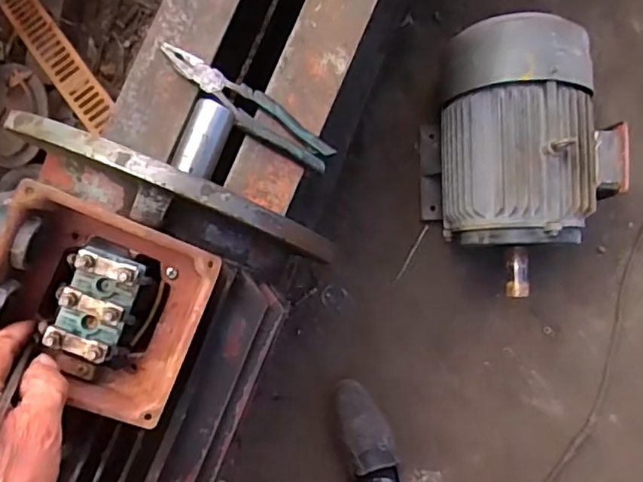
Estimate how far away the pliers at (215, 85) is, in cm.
65.4
